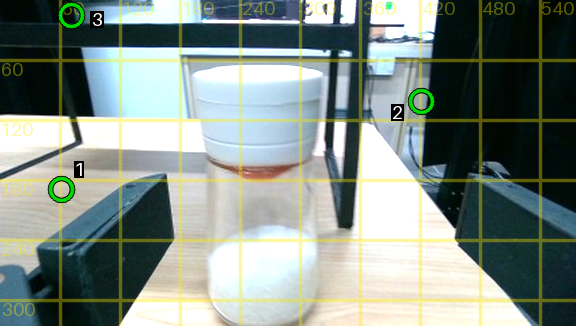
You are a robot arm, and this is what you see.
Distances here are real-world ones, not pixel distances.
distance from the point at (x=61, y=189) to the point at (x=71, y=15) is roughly 62.3 inches
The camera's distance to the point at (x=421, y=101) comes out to 59.4 inches.
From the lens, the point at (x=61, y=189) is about 12.5 inches away.
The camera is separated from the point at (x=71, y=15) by 56.8 inches.
